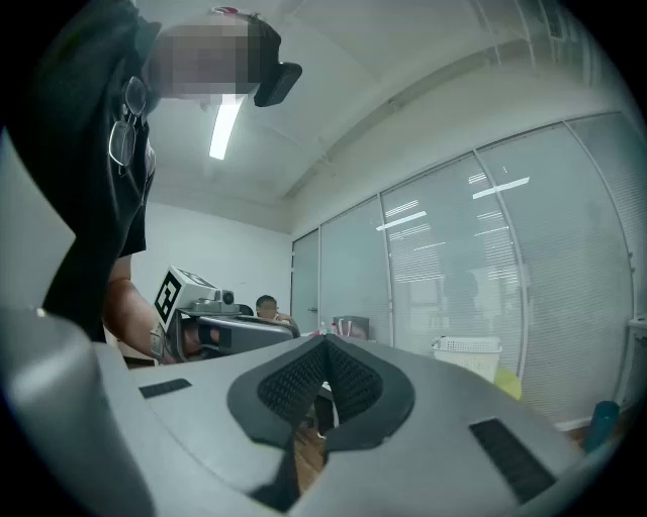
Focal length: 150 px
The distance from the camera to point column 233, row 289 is 2296 millimeters.
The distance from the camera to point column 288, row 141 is 2090 millimeters.
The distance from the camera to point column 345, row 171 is 2220 millimeters.
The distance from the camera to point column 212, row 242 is 2259 millimeters.
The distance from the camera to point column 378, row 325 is 1410 millimeters.
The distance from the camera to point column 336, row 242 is 2111 millimeters.
